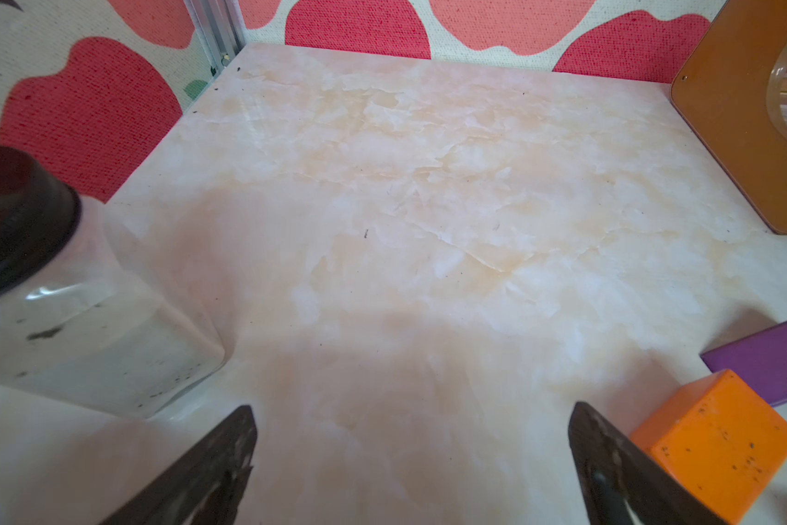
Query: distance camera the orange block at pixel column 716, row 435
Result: roughly 122 mm
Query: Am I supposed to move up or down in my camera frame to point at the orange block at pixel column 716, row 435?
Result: down
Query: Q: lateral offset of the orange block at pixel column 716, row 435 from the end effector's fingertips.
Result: 121 mm right
